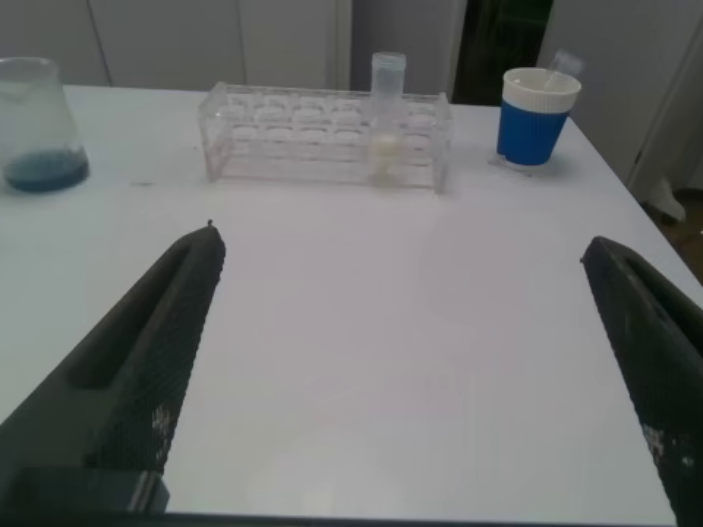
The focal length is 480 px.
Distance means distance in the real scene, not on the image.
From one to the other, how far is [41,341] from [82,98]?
0.446m

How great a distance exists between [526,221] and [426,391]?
0.220 metres

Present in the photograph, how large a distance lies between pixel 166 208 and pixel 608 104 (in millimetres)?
1474

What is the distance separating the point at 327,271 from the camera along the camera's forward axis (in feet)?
1.235

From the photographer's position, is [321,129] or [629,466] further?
[321,129]

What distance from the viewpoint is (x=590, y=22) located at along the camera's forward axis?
4.387ft

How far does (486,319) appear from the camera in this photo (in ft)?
1.110

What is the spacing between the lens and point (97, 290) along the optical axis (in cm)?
35.3

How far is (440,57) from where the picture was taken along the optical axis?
1161 mm

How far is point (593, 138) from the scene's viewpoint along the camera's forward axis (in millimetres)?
1527

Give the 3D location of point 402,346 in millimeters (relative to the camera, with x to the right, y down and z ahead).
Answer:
(34, 56, 319)

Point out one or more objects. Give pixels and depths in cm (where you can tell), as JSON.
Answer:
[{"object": "beaker", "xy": [30, 125]}, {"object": "rack", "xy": [324, 132], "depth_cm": 47.2}, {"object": "white tube", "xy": [387, 120], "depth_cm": 46.1}]

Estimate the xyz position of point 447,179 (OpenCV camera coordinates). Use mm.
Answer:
(100, -88, 495)

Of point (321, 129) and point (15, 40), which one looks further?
point (15, 40)

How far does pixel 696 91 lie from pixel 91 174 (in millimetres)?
1695

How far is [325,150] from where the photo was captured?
1.553 feet

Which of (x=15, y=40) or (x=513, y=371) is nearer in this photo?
(x=513, y=371)

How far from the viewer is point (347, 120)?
0.472m
